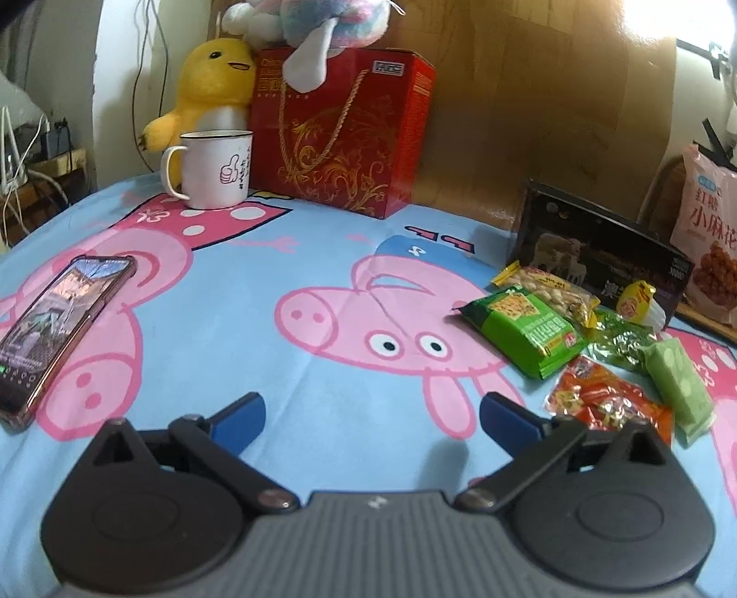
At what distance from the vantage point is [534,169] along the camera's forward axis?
0.418 meters

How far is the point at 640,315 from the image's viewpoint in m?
0.246

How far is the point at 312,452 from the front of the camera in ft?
0.450

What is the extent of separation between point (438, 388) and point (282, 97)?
371 millimetres

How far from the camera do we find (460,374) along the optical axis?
189mm

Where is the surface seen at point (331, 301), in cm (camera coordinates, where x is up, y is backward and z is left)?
(1.0, -22.8, 3.1)

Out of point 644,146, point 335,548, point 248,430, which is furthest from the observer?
point 644,146

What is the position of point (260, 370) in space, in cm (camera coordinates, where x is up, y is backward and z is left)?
(-2.8, -16.9, 6.1)

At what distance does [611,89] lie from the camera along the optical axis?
0.307 m

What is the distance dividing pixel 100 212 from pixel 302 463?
1.298ft

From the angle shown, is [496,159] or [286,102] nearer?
[286,102]

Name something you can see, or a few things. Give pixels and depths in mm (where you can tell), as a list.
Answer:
- phone (60,322)
- cartoon-pig sheet (229,331): 188 mm
- red candy pack (608,404): 167 mm
- red gift box (344,134): 347 mm
- black box (599,251): 276 mm
- peanut pack (547,286): 258 mm

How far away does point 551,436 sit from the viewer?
0.079m

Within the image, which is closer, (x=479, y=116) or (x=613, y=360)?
(x=613, y=360)

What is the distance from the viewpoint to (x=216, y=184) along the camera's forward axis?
327 mm

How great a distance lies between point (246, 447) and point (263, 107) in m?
0.403

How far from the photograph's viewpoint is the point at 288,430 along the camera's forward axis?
0.471 ft

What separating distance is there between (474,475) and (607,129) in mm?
478
